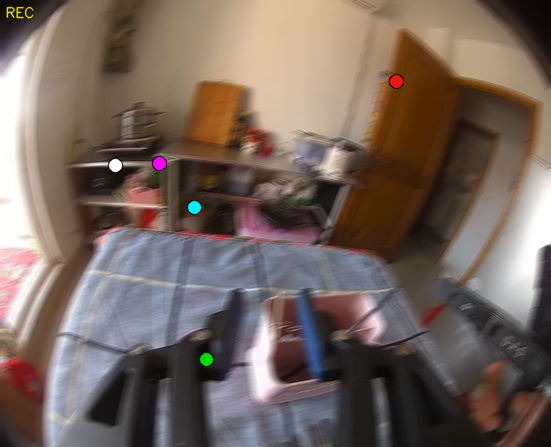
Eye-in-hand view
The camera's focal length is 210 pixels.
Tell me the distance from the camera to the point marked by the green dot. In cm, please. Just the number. 6.7
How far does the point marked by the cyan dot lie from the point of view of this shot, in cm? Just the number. 141.0
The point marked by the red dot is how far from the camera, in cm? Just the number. 88.7
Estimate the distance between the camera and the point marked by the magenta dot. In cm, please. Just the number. 91.5
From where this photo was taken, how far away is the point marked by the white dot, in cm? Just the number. 86.6
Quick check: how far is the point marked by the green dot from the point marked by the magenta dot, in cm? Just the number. 110.5
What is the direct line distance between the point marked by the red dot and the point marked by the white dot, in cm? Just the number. 176.1
